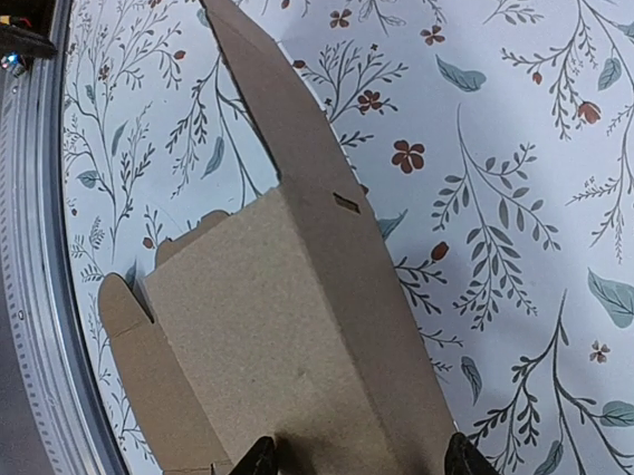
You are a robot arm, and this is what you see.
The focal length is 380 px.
Horizontal direction the box at pixel x=274, y=327 must be moved in the image to align with the gripper: right.
the box at pixel x=274, y=327 is the destination; in depth from the camera, the floral cloth at pixel x=525, y=136 goes closer
Along the image's vertical axis, the box at pixel x=274, y=327 is displaced from the floral cloth at pixel x=525, y=136 in this direction: down.
Looking at the floral cloth at pixel x=525, y=136, you'd find the gripper off to the left in this shot.
